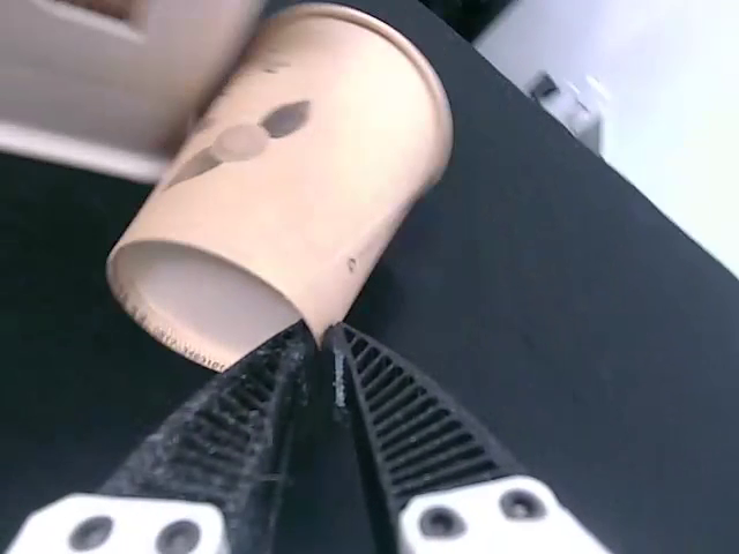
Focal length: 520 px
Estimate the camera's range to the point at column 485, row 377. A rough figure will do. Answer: Roughly 0.22 meters
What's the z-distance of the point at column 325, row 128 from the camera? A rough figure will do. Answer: Roughly 0.14 meters
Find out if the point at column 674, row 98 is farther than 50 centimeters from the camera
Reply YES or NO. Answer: YES
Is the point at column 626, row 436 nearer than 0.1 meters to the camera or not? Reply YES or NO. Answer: NO
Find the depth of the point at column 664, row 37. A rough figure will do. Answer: Roughly 1.12 meters
